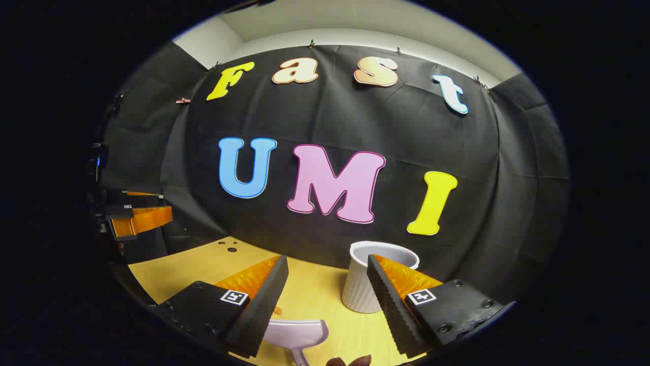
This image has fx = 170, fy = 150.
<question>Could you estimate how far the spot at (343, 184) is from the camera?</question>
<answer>Around 658 millimeters.</answer>
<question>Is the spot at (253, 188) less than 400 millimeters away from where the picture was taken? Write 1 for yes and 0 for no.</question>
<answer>0</answer>
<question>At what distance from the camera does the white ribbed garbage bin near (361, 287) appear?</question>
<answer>Depth: 365 millimeters.</answer>
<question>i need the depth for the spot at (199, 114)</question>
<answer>760 millimeters from the camera.</answer>
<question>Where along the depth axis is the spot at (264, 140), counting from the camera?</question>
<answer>About 697 millimeters.</answer>
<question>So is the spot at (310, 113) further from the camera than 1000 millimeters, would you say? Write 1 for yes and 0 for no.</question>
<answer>0</answer>
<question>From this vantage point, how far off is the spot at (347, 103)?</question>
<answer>611 millimeters.</answer>
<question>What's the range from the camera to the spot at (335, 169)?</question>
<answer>It's about 657 millimeters away.</answer>
